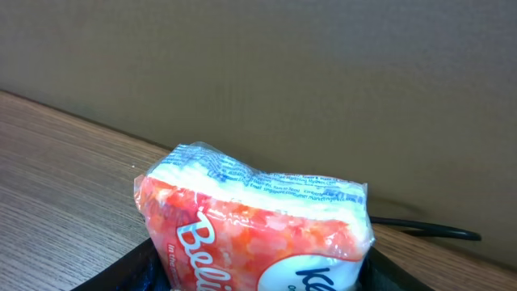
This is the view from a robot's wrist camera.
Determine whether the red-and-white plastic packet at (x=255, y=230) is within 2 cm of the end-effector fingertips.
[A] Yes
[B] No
[B]
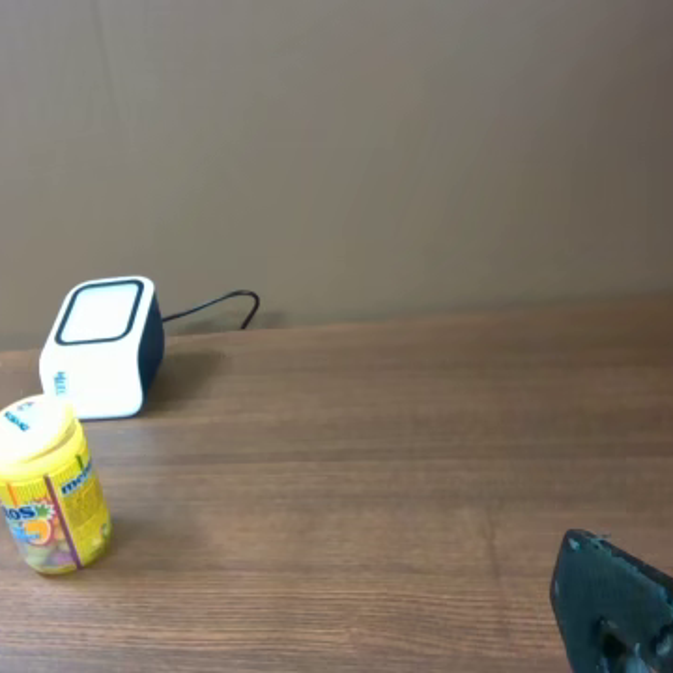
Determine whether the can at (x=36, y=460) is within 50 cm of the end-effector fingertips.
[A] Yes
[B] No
[A]
